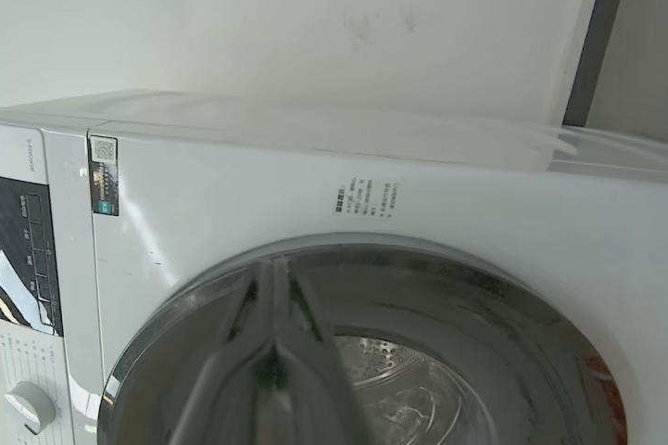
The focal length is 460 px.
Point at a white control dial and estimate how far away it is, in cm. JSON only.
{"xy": [30, 404], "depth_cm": 47.1}
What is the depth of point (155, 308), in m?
0.421
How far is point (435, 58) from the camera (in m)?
0.863
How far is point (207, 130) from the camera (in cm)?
38.0
